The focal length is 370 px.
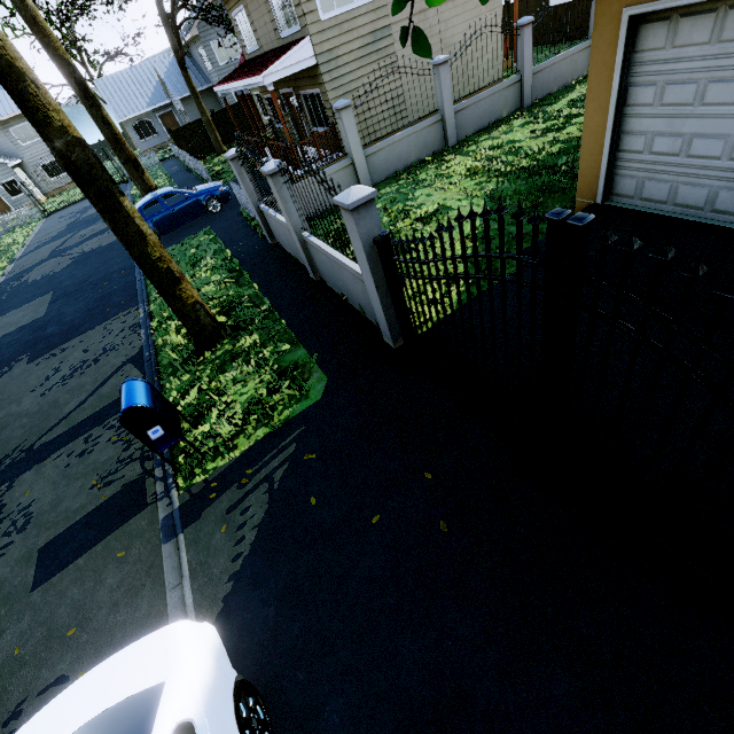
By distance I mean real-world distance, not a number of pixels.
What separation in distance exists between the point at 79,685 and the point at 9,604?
315cm

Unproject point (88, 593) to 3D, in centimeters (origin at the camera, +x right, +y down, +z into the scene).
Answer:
(-352, 287, 464)

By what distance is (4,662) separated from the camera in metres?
4.32

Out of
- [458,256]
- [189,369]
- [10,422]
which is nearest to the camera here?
[458,256]

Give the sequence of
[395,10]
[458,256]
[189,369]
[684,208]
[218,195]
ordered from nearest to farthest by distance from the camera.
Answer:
[395,10]
[458,256]
[684,208]
[189,369]
[218,195]

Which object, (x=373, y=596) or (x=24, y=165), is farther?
(x=24, y=165)

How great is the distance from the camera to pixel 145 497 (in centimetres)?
554

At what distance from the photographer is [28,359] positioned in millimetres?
10320

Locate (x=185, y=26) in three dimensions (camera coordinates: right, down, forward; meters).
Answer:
(-16.55, -30.95, 33.41)

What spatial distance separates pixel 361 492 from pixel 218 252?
10105 mm

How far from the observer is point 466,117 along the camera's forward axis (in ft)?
39.4

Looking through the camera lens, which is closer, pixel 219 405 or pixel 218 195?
pixel 219 405

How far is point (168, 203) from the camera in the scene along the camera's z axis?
15266mm

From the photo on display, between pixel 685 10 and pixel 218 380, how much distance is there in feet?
27.7

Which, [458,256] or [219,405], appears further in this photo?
[219,405]

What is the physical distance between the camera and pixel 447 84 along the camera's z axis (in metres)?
11.1

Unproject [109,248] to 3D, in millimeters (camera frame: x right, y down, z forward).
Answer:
(-11565, -5332, 16484)

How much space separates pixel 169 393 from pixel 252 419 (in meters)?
2.46

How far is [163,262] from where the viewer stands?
6.69 metres

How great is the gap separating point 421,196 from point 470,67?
9229 millimetres

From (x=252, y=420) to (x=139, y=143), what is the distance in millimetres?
44326

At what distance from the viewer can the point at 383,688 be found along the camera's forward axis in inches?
123

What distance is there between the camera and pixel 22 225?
94.4 feet
